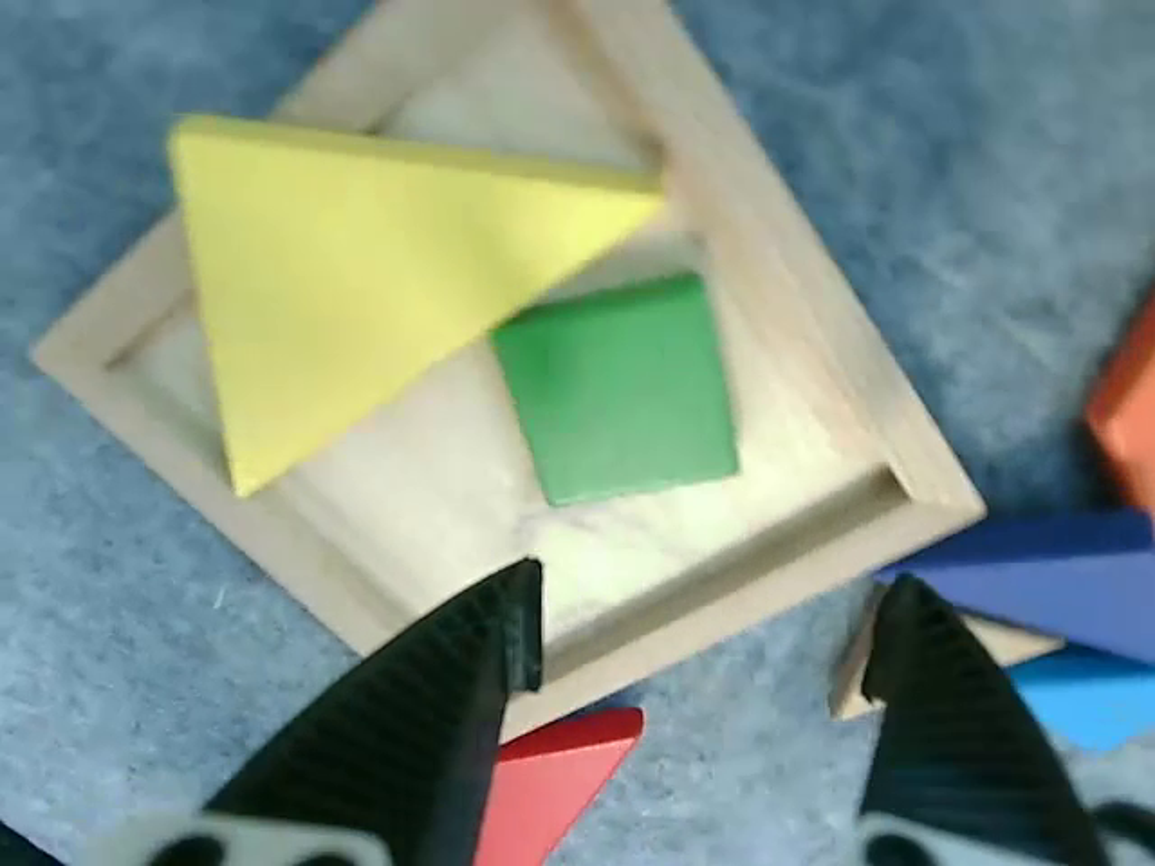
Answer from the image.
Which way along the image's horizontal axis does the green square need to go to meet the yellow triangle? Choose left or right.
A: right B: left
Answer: B
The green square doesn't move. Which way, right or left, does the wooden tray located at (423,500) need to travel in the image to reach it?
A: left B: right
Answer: B
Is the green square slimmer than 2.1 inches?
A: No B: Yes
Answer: B
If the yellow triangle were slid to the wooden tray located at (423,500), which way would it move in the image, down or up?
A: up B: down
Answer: B
